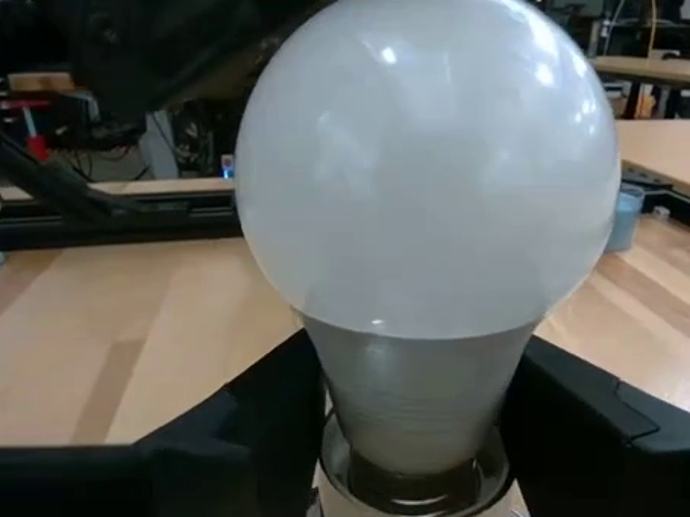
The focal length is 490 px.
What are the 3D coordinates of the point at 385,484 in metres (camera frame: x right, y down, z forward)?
(0.007, 0.040, 0.087)

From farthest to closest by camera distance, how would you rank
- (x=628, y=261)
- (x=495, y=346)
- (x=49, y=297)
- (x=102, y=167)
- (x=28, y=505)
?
1. (x=102, y=167)
2. (x=628, y=261)
3. (x=49, y=297)
4. (x=495, y=346)
5. (x=28, y=505)

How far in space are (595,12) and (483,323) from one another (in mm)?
4237

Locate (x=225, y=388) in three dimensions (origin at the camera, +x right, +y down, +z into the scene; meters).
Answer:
(-0.018, 0.019, 0.074)

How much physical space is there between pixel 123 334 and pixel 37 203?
202mm

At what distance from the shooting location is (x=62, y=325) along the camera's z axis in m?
0.289

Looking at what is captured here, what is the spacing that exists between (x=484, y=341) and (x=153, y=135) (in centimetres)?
193.7

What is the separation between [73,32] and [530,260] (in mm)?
88

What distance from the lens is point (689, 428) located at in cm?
6.0

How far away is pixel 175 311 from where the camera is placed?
300mm

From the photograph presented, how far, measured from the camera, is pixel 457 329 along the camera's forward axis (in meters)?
0.057

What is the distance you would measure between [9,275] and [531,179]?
1.275ft

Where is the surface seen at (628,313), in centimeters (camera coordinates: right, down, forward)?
(17.0, 3.3, 28.4)

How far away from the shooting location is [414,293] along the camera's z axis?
0.056 metres

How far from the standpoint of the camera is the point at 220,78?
9.4cm

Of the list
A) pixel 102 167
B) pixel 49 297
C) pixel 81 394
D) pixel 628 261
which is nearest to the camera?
pixel 81 394

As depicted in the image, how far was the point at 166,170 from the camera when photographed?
1.851 meters

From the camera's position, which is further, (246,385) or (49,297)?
(49,297)

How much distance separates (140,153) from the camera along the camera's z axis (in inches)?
75.81

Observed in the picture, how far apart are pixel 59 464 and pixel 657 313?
0.324 metres

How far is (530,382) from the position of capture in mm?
84

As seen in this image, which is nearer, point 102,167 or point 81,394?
point 81,394

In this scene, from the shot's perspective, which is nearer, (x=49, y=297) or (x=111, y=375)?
(x=111, y=375)
